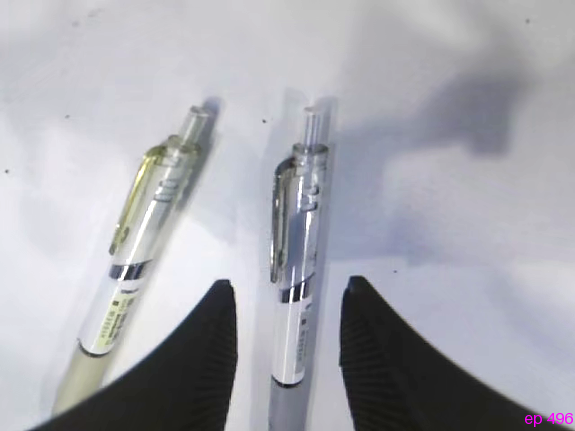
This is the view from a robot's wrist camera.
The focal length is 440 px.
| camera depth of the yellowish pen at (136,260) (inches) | 5.7 |
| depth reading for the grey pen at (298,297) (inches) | 5.7 |
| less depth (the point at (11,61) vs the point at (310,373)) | point at (11,61) |
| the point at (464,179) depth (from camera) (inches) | 5.4 |
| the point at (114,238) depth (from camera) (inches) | 5.8 |
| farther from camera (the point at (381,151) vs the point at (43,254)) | point at (43,254) |
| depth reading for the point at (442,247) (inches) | 5.7 |
